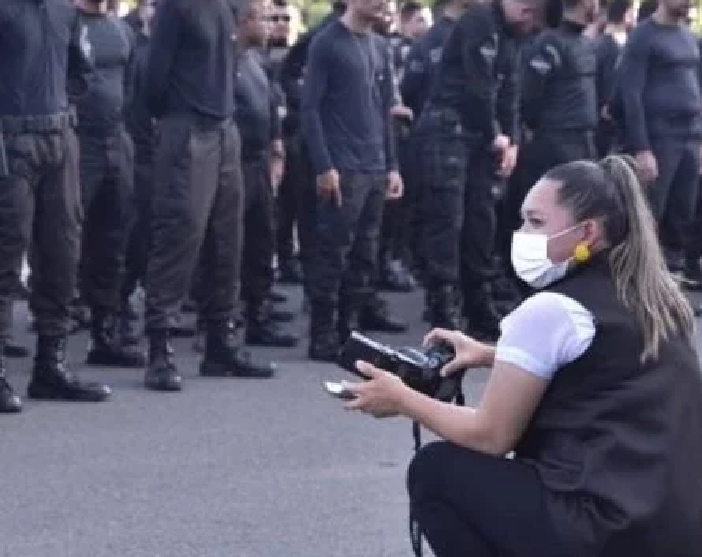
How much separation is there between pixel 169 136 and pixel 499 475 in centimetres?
468

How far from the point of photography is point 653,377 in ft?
16.4

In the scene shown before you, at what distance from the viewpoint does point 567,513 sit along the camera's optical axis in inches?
196

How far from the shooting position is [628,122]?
11977mm

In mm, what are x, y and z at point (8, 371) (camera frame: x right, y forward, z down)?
(-1649, 10014, 448)

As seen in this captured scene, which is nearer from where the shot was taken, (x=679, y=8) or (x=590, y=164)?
(x=590, y=164)

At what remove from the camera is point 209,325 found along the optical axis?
9967 mm

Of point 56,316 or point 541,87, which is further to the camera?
point 541,87

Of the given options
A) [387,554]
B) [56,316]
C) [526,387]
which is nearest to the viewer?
[526,387]

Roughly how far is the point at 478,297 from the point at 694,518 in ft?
20.7

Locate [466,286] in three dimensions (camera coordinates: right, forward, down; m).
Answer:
(0.62, 11.30, 0.04)

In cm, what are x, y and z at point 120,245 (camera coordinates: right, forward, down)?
(-114, 1027, -16)

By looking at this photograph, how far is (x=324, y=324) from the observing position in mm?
10608

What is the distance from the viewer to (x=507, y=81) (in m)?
11.0

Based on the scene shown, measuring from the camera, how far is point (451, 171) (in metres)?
10.9

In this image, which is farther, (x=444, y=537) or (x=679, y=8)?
(x=679, y=8)

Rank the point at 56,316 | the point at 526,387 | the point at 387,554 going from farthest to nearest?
the point at 56,316
the point at 387,554
the point at 526,387

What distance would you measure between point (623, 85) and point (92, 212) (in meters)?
3.43

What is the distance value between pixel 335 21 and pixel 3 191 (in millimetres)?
2501

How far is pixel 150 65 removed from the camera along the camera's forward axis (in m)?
9.37

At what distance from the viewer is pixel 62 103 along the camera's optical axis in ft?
29.0

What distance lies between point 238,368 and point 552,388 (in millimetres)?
5012

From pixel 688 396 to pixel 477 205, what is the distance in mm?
6081
